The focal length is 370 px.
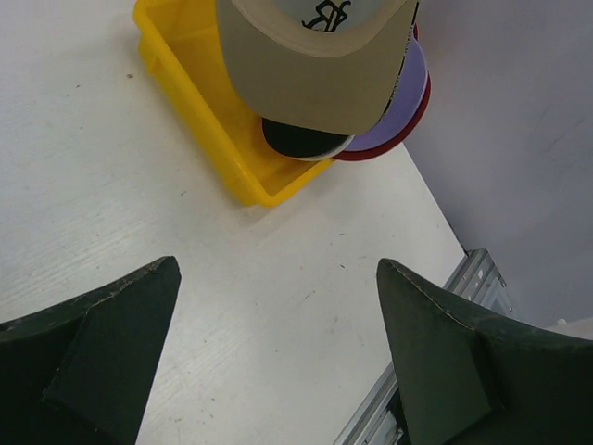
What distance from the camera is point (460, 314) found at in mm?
86

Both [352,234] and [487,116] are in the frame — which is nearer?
[352,234]

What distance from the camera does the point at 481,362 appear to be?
0.07 metres

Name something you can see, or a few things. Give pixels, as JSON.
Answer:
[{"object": "purple hat", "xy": [398, 102]}]

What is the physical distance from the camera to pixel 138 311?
0.11 meters

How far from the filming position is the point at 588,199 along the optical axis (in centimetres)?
55.4

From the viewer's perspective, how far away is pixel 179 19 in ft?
1.35

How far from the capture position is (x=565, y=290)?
650mm

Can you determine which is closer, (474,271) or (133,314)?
(133,314)

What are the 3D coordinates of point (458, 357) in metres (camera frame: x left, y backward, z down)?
(-0.036, -0.077, 0.028)

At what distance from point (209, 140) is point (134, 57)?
5.11 inches

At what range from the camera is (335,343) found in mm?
465

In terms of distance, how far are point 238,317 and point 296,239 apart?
12.6cm

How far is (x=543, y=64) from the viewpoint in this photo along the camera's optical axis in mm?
508

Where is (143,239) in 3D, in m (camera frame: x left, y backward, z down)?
(0.147, -0.364, 0.014)

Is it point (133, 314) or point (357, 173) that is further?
point (357, 173)

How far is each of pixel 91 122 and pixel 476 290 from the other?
2.193 feet

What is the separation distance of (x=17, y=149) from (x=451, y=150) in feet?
2.07
